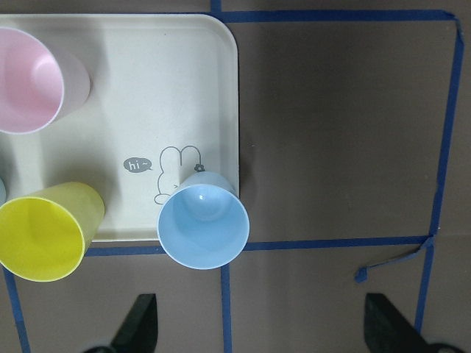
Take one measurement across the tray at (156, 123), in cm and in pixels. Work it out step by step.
Real size ~ 22.7 cm
Edges: (119, 15), (119, 240)
Size in pixels = 240 - 15 = 225 px
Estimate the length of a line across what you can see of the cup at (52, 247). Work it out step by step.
Real size ~ 8.1 cm
Edges: (52, 187), (52, 280)
Size in pixels = 280 - 187 = 93 px
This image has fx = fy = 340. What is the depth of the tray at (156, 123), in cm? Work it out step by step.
Distance = focal length * real size / size in pixels = 340 * 22.7 / 225 = 34.3 cm
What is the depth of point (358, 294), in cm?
40.9
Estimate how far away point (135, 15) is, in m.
0.31
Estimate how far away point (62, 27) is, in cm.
31.1
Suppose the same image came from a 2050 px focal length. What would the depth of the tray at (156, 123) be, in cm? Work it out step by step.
Distance = focal length * real size / size in pixels = 2050 * 22.7 / 225 = 206.8 cm
